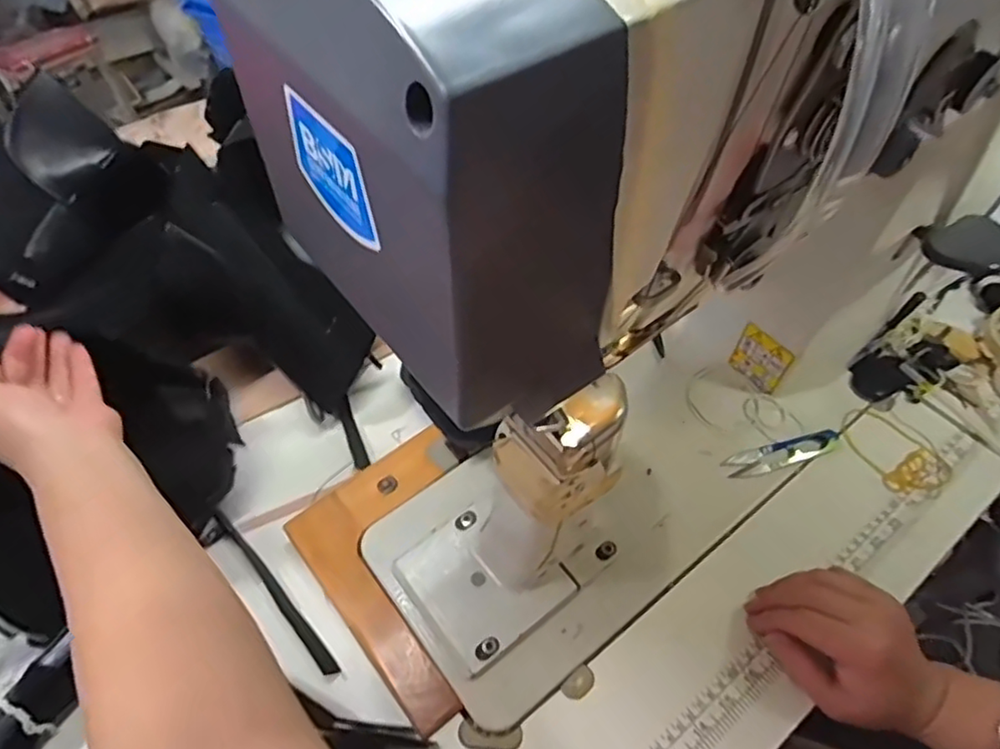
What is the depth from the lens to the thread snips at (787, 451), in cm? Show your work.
Edge pixels: (721, 467), (839, 436)
Physical size across the view ~ 10.4 cm
Size in pixels = sqrt((839 - 721)**2 + (467 - 436)**2) = 122 px
Focal length ~ 640 px
Depth = focal length * physical size / size in pixels = 640 * 10.4 / 122 = 54.6 cm
